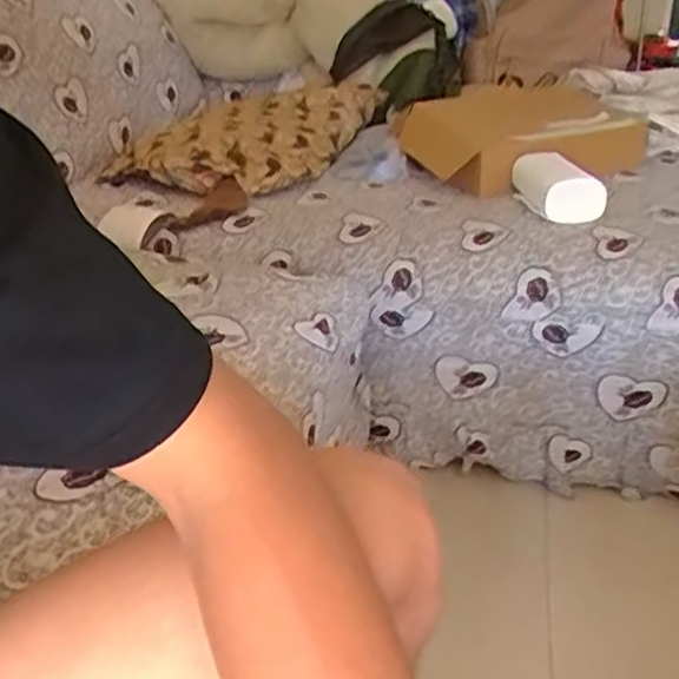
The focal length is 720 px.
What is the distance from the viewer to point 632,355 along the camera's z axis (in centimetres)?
97.2

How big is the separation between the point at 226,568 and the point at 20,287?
11.9 cm

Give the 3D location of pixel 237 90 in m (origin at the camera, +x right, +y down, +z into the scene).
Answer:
(-0.253, -0.619, 1.785)

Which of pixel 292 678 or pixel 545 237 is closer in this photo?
pixel 292 678

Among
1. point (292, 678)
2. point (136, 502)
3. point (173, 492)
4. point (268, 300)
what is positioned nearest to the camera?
point (292, 678)

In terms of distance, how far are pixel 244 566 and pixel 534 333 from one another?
815 millimetres

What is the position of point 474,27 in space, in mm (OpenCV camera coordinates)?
(364, -842, 1940)

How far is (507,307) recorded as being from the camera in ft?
3.328

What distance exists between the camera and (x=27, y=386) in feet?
0.786

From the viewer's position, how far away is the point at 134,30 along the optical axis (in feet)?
5.227

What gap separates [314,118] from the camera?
155.7 centimetres

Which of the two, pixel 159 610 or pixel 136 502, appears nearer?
pixel 159 610

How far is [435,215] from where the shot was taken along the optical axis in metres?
1.155

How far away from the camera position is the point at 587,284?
3.167ft

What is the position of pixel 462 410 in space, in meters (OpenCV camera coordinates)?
(0.187, 0.108, 1.092)

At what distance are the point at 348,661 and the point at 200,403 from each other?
10.4cm

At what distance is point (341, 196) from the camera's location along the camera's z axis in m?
1.280

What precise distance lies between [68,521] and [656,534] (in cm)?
91.8

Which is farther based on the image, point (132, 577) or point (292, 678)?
point (132, 577)

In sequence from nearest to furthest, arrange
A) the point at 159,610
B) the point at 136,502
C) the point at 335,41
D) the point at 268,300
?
the point at 159,610 < the point at 136,502 < the point at 268,300 < the point at 335,41

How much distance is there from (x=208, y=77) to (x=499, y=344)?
3.855 ft

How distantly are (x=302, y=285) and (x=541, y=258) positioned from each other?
14.18 inches

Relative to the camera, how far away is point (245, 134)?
4.533 ft
